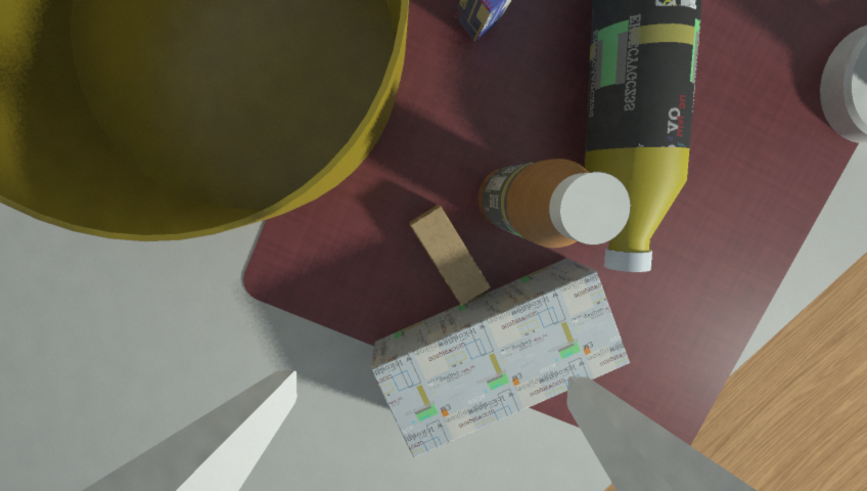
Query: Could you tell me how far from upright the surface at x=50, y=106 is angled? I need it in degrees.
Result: 4
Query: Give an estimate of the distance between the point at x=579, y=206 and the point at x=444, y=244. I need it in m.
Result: 0.133
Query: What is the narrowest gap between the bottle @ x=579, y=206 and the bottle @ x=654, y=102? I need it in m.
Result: 0.026
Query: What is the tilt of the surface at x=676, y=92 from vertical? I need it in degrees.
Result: 80
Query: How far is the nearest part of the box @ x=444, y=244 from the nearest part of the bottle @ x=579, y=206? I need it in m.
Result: 0.025
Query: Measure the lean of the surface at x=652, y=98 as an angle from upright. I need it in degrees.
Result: 74
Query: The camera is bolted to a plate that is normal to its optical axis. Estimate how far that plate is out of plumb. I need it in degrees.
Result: 81
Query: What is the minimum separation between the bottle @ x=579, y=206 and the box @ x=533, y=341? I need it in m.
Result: 0.039
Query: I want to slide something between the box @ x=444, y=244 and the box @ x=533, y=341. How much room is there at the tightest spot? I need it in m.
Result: 0.005
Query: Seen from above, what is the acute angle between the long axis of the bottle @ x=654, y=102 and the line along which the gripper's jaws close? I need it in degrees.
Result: 89
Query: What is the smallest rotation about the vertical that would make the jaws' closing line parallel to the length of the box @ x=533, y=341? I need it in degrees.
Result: 24
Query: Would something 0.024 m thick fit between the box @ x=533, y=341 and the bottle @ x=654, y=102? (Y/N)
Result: N
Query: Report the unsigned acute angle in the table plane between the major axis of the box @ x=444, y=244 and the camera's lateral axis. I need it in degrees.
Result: 58
